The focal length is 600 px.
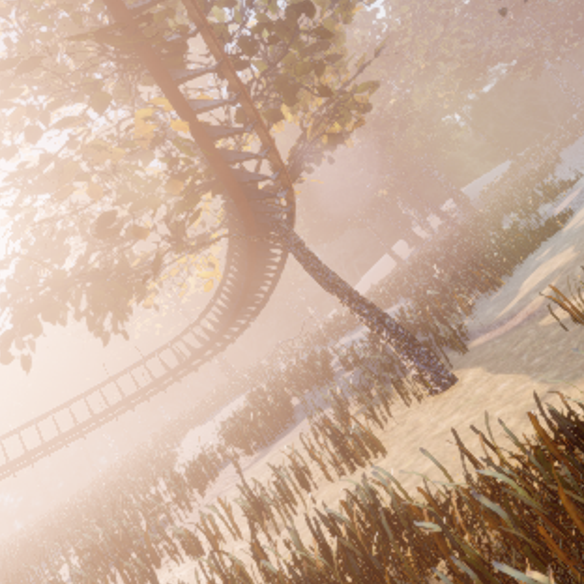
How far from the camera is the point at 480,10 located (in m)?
67.1

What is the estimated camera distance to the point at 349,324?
1648 inches

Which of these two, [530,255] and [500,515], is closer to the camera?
[500,515]

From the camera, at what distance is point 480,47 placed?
240ft

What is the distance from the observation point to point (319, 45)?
53.4 feet

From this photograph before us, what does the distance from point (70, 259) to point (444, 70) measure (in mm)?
46661

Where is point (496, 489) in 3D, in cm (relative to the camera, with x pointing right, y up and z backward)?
(289, -272, -976)

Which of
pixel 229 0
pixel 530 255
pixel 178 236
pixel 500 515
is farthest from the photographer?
pixel 530 255

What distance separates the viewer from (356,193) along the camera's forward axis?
57.9 meters

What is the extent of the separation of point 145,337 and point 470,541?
69.7 m

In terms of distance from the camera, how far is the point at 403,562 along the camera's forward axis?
9.70 m

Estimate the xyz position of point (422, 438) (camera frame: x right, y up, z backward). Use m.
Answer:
(2.83, -3.14, -14.84)

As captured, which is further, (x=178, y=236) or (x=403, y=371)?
(x=403, y=371)

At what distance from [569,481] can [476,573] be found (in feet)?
5.90

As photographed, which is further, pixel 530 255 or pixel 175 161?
pixel 530 255

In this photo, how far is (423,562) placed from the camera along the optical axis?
31.4 feet

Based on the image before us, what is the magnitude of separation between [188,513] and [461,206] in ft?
182

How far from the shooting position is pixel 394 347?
17592 mm

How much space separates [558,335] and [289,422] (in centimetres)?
1208

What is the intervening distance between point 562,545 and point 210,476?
58.0 feet

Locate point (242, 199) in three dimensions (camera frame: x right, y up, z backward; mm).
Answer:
(-1385, 2566, -15919)

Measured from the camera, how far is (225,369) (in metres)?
51.9

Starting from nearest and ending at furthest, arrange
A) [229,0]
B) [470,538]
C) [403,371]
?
[470,538], [229,0], [403,371]
